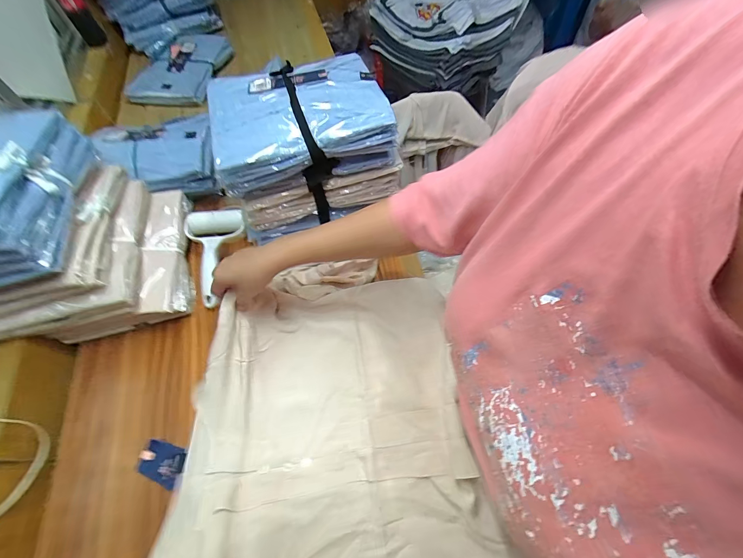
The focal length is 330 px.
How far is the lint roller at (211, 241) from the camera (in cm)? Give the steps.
Opposite edges: (191, 212), (216, 306)
Actual size ≈ 17.9 cm
Size in pixels = √((216 - 191)² + (306 - 212)²) = 97 px
Depth = focal length · actual size / size in pixels = 330 · 17.9 / 97 = 60.9 cm
